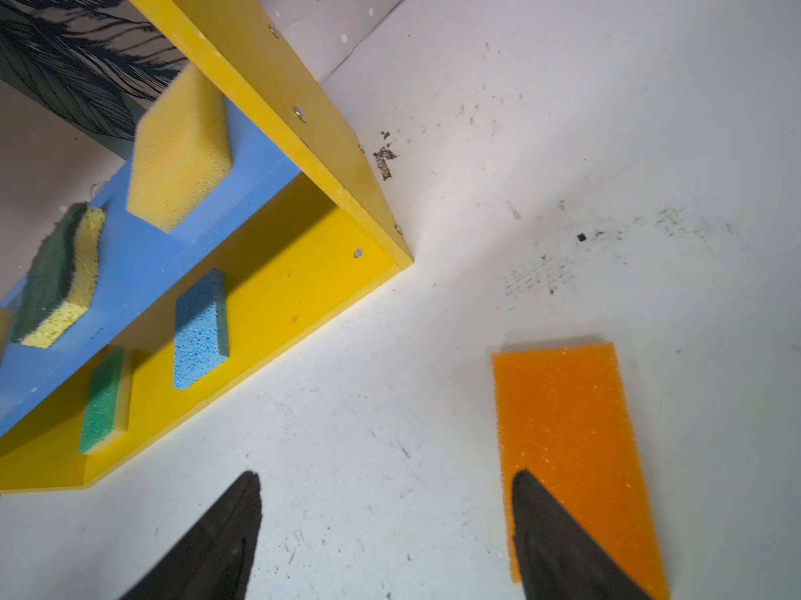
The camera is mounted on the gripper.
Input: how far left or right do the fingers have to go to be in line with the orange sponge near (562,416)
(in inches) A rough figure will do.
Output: right by 4 in
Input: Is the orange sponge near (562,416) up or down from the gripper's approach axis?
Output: down
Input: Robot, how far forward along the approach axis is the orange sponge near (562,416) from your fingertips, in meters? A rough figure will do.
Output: roughly 0.08 m
